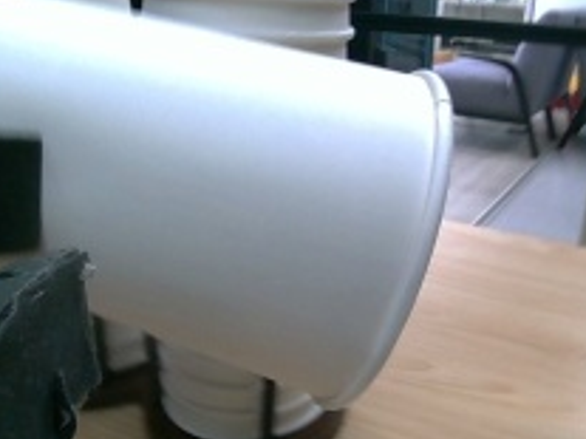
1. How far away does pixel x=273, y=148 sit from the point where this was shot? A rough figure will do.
123mm
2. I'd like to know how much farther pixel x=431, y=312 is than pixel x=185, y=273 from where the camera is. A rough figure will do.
301mm
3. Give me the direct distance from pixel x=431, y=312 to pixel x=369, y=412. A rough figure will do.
121mm
